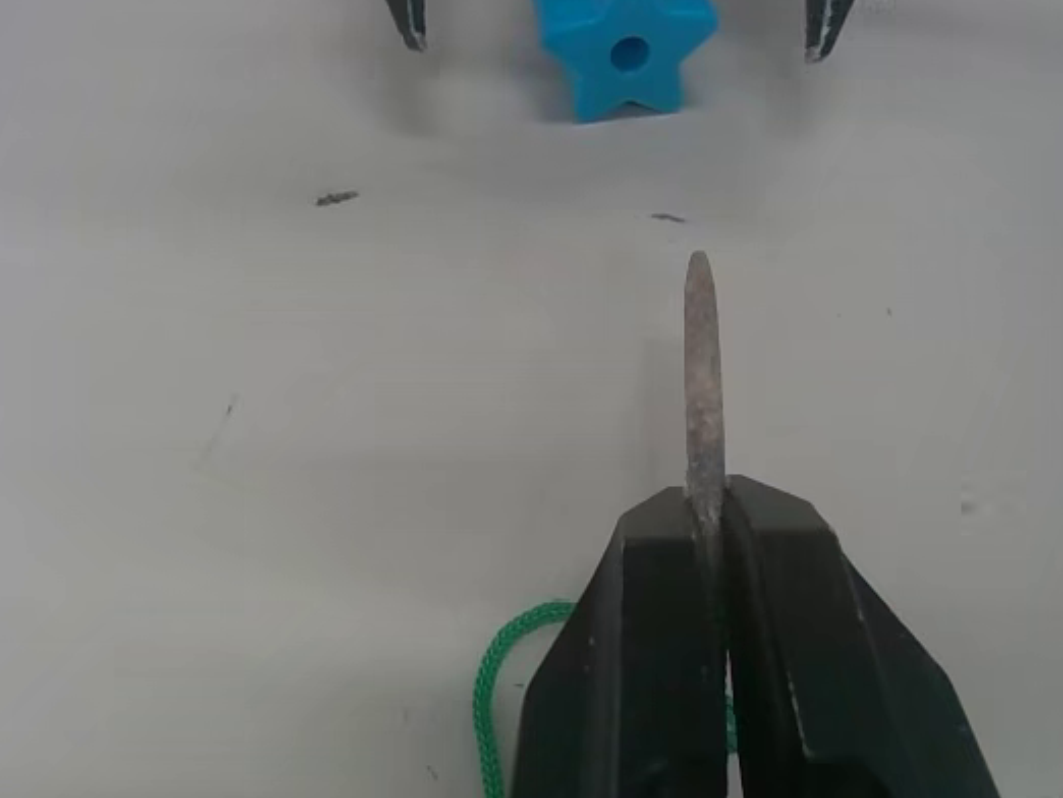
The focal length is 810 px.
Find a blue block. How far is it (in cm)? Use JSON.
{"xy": [624, 15], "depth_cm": 14.0}
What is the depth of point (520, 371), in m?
0.133
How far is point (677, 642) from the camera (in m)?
0.065
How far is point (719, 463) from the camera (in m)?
0.094
